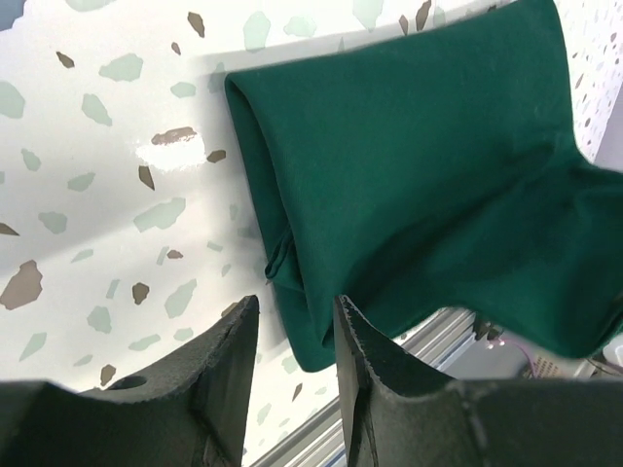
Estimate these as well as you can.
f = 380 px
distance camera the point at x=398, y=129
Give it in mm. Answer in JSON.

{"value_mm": 214}

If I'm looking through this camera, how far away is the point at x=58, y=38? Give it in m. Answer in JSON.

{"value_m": 0.134}

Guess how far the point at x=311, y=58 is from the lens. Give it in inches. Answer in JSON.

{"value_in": 7.4}

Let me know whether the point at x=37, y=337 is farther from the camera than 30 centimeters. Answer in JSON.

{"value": false}

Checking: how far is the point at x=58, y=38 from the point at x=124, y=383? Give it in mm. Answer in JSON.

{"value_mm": 130}

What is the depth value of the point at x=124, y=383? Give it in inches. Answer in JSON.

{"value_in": 2.8}

